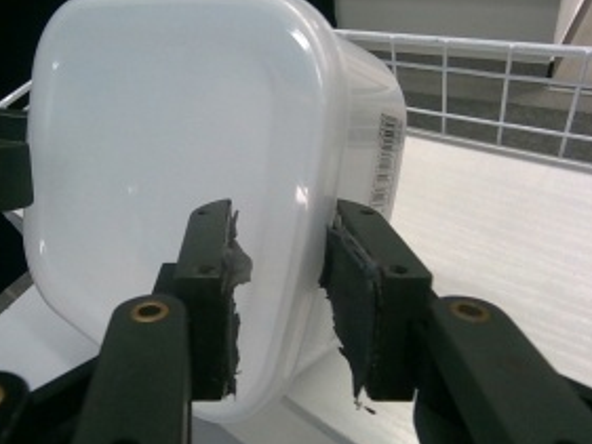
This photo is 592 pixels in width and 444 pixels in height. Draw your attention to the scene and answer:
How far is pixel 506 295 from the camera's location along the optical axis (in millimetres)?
176

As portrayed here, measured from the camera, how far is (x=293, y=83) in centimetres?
10.1

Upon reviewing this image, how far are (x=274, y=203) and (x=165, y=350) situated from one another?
0.054 metres

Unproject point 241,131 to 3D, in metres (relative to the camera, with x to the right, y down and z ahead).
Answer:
(-0.014, -0.023, 0.116)

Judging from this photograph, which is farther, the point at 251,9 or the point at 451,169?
the point at 451,169

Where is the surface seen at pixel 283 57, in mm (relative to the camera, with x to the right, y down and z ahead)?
(-3, -37, 103)

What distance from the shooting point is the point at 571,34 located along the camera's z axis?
1.824 metres

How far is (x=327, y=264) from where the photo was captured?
0.342 ft

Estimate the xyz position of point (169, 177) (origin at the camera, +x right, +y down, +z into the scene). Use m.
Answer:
(-0.041, -0.014, 0.143)

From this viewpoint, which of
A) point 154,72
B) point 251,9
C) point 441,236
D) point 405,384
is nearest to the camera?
point 405,384

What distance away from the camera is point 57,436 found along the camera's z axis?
58mm

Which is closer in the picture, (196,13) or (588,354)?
(196,13)

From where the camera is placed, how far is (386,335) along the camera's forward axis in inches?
3.08

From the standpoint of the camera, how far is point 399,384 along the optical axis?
82mm

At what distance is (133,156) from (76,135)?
2.9cm

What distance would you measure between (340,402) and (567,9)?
79.99 inches

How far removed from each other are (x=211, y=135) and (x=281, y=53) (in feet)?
0.109

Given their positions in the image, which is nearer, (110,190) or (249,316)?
(249,316)

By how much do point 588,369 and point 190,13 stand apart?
0.162m

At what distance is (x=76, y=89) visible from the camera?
0.161 meters

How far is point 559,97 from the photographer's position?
1.656 meters

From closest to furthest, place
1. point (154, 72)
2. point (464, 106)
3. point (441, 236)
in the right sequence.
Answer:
point (154, 72) < point (441, 236) < point (464, 106)

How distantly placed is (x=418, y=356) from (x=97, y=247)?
5.14 inches
